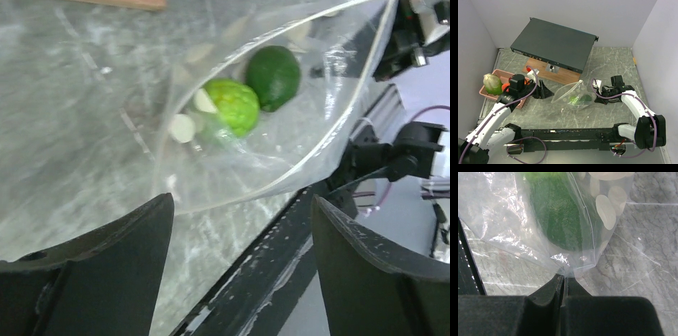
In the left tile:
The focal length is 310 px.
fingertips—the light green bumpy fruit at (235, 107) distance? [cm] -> about 17.8cm
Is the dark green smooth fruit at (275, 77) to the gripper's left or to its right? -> right
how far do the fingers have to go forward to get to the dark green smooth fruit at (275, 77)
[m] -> about 0.216m
